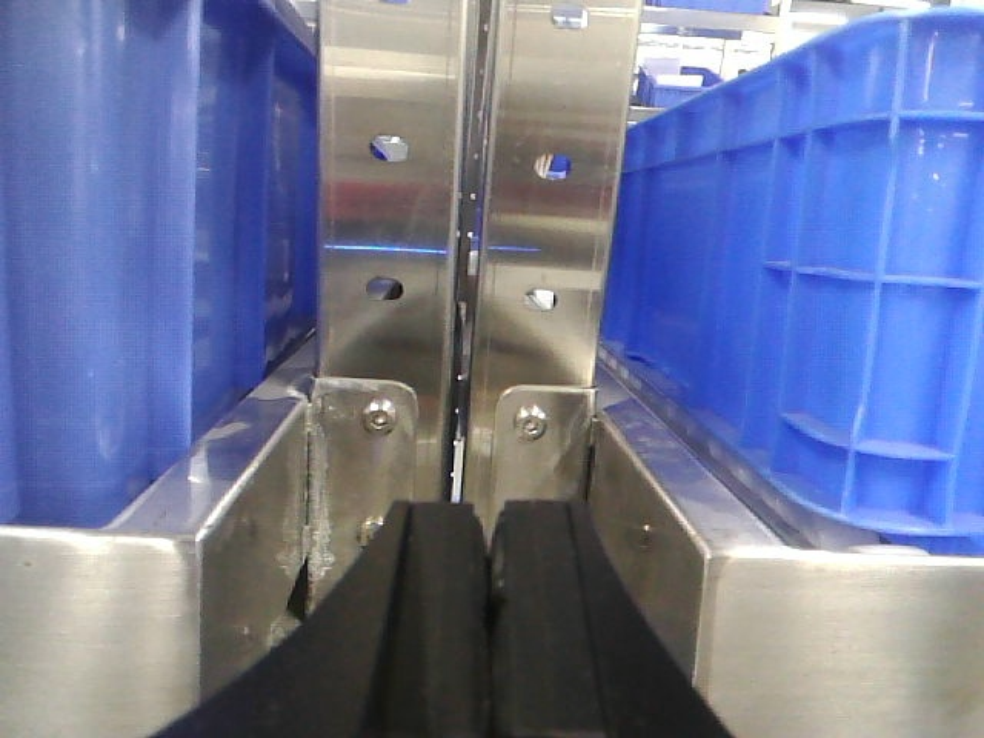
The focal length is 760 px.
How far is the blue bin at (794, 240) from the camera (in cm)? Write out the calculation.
Actual size ≈ 15.4 cm
Edges: (794, 51), (794, 498)
Apparent size = 498 - 51 = 447 px
Distance = focal length * actual size / apparent size = 760 * 15.4 / 447 = 26.2 cm
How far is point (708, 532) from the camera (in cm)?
21.7
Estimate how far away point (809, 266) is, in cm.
27.2
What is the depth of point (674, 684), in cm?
7.4
